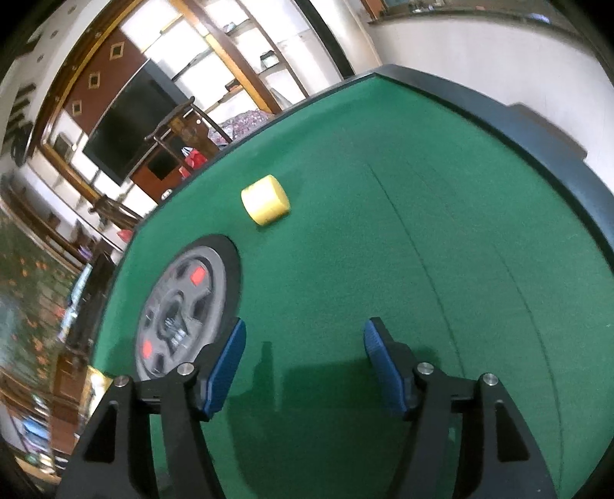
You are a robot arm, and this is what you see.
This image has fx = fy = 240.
In the real scene, the green table at <422, 230> and pixel <304, 83> are separated by 2.040m, point to point.
From where the picture was taken, the green table at <422, 230> is about 0.144m away.
Relative to the camera, the yellow tape roll at <265, 199> sits at a depth of 0.208m.
The depth of the weight plate at <184, 307> is 0.235m.
Measured from the camera, the farther of pixel <306, 210> and pixel <126, 247> is pixel <126, 247>.
